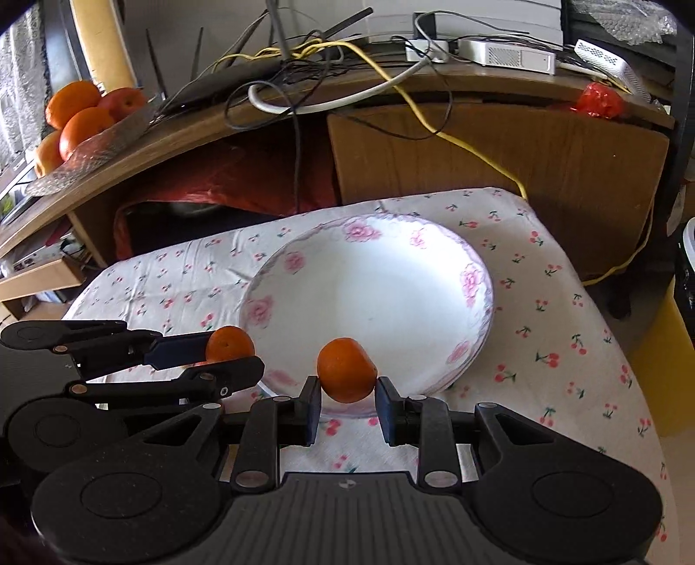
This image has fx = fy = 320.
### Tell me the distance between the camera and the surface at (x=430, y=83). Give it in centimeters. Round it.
about 25 cm

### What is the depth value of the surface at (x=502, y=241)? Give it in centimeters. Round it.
about 27 cm

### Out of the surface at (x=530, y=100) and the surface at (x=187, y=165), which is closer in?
the surface at (x=530, y=100)

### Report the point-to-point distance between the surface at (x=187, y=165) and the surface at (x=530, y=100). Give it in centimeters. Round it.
about 47 cm

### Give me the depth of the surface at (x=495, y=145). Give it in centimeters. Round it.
about 28 cm

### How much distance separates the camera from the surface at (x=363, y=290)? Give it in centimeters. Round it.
about 26 cm

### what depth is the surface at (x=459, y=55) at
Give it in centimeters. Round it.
about 35 cm

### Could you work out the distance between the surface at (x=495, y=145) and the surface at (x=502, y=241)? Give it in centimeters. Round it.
about 11 cm

